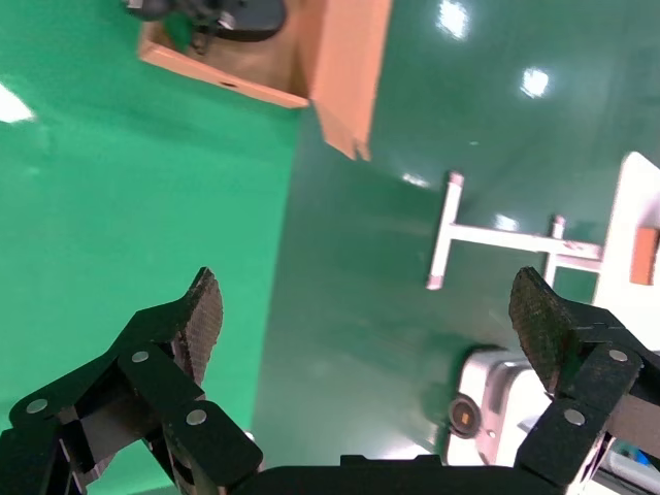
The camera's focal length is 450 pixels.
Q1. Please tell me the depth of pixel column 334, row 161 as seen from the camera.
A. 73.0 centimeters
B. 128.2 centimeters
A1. A

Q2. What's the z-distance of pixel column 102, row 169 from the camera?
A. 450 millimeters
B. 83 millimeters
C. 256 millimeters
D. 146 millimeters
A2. A

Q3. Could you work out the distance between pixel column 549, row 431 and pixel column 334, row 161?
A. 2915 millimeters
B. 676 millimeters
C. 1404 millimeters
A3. B

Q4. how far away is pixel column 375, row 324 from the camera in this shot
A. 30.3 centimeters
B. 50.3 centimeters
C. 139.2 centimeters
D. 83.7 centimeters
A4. D

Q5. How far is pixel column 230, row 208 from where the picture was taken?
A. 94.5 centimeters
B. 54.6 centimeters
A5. B

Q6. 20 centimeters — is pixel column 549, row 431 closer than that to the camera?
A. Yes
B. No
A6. A

